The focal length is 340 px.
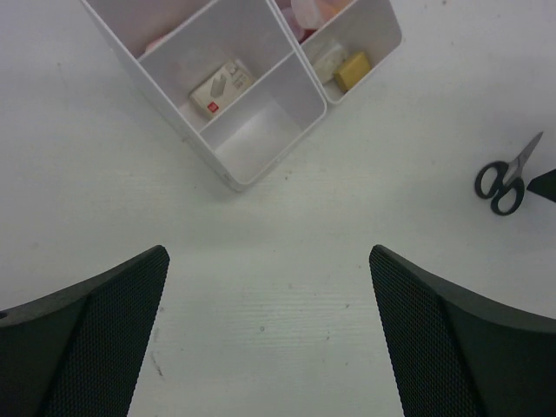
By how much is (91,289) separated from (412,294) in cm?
9.4

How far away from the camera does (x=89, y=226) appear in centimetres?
29.3

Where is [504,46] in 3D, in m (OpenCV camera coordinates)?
(0.254, -0.189, 0.385)

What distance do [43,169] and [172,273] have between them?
14.1cm

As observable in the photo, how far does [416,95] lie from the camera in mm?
360

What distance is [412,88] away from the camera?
14.17 inches

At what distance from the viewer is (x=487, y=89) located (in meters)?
0.378

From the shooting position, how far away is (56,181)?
11.41 inches

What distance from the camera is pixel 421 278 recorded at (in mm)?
101

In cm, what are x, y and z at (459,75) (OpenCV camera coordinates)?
(19.5, -15.1, 37.2)

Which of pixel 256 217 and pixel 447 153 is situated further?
pixel 447 153

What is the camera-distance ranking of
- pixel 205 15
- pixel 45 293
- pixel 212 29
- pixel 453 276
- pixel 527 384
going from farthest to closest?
1. pixel 453 276
2. pixel 45 293
3. pixel 212 29
4. pixel 205 15
5. pixel 527 384

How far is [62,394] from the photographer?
3.10 inches

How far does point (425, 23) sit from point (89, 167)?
37.3cm

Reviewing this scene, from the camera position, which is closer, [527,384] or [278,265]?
[527,384]

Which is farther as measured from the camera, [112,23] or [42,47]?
[42,47]

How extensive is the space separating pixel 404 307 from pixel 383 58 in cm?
26.6

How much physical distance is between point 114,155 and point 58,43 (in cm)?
10.9

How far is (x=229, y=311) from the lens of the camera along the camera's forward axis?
31.2 cm

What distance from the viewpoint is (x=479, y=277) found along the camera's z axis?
14.32 inches

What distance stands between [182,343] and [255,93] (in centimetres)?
22.4

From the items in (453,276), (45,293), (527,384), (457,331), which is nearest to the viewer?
(527,384)

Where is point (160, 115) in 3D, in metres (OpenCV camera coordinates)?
(-0.112, -0.087, 0.307)
